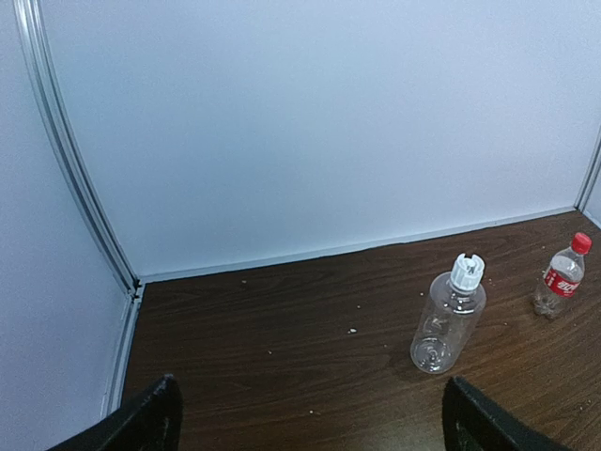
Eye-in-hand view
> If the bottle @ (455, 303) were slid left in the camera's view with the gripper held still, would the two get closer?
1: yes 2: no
1: yes
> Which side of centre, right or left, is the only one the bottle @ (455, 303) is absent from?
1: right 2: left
2: left
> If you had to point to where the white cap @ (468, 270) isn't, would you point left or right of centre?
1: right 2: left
2: left
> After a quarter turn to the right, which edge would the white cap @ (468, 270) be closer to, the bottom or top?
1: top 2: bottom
2: bottom
